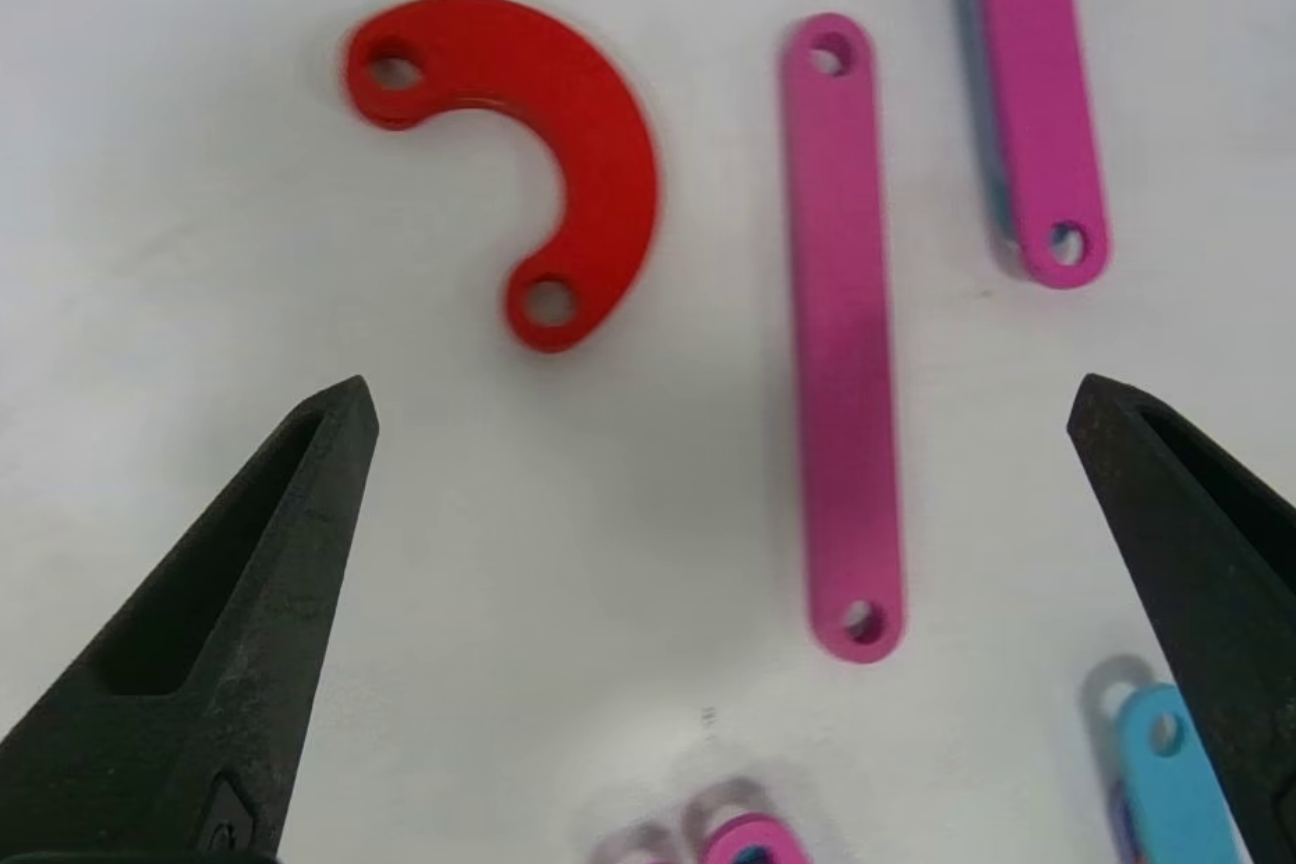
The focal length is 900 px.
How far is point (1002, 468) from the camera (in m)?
0.190
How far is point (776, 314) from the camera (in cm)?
18.2
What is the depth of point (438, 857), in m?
0.166
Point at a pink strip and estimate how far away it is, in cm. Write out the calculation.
Pixel: (854, 605)
Opposite edges: (825, 14), (859, 661)
Span in pixels = √((859 − 825)² + (661 − 14)²) = 648 px
True span ≈ 12.8 cm
Distance from the camera = focal length × true span ÷ span in pixels = 900 × 12.8 ÷ 648 = 17.8 cm
